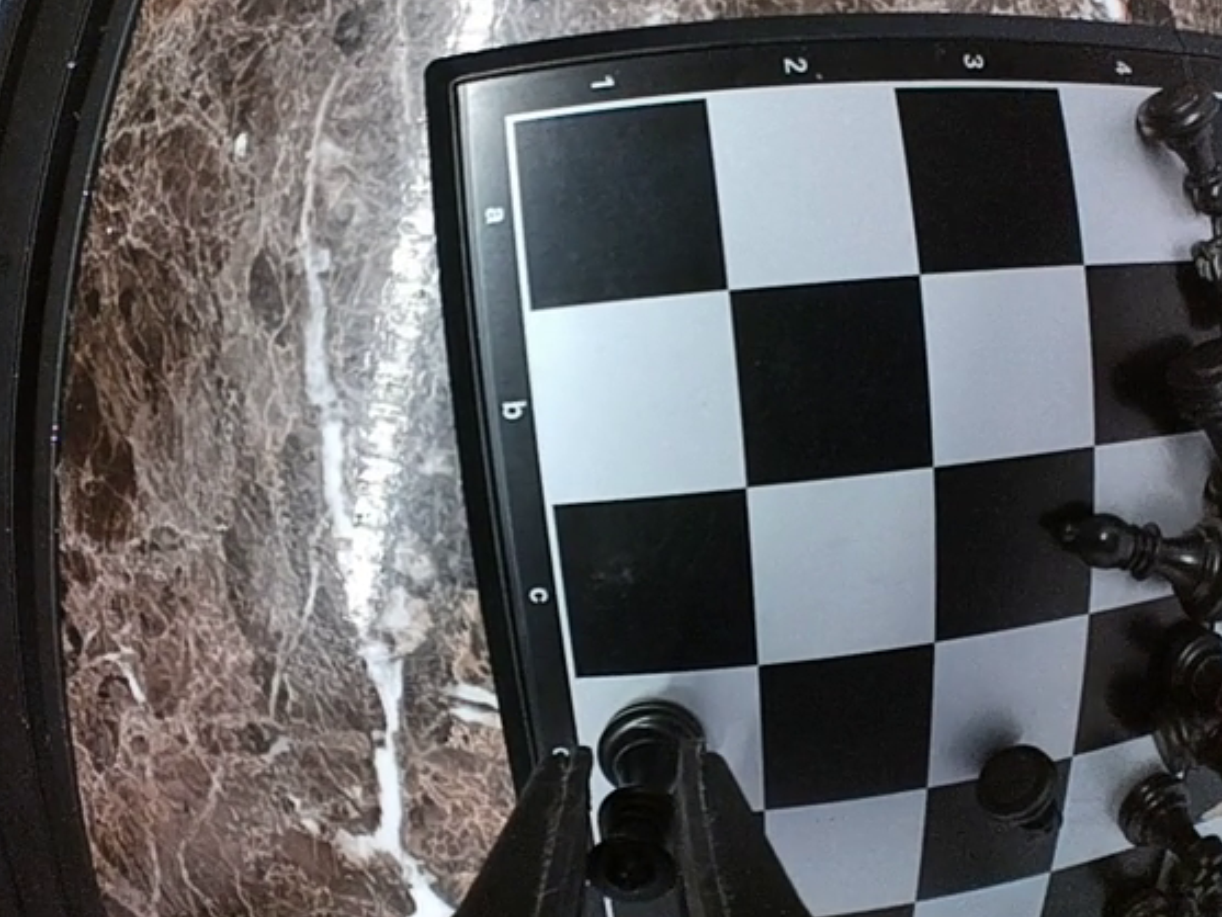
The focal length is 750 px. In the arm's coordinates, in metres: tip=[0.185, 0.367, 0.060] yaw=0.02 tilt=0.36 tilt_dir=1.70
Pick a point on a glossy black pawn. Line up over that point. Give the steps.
Glossy black pawn: at (1179, 115)
Going straight down, the gripper lands at: (639, 700)
Offset right in the picture: about 0.091 m
Offset up in the picture: about 0.098 m
Picture right, in the arm's axes = (cos(yaw), sin(yaw)) = (cos(0.02), sin(0.02)) = (1.000, 0.020)
Picture up, in the arm's axes = (-sin(yaw), cos(yaw)) = (-0.020, 1.000)
Move = offset right * picture right + offset up * picture up = 0.091 * (1.000, 0.020) + 0.098 * (-0.020, 1.000) = (0.089, 0.100) m
New position = tip + move = (0.185, 0.367) + (0.089, 0.100) = (0.274, 0.467) m
Distance to move = sqrt(0.089^2 + 0.100^2) = 0.134 m
Lined up to begin with (within 0.02 m)? 0.134 >= 0.02, so no
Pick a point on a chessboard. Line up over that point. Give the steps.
Chessboard: at (821, 308)
Going straight down, the gripper lands at: (639, 700)
Offset right in the picture: about 0.029 m
Offset up in the picture: about 0.064 m
Picture right, in the arm's axes = (cos(yaw), sin(yaw)) = (cos(0.02), sin(0.02)) = (1.000, 0.020)
Picture up, in the arm's axes = (-sin(yaw), cos(yaw)) = (-0.020, 1.000)
Move = offset right * picture right + offset up * picture up = 0.029 * (1.000, 0.020) + 0.064 * (-0.020, 1.000) = (0.028, 0.065) m
New position = tip + move = (0.185, 0.367) + (0.028, 0.065) = (0.213, 0.432) m
Distance to move = sqrt(0.028^2 + 0.065^2) = 0.071 m
Lined up to begin with (within 0.02 m)? 0.071 >= 0.02, so no
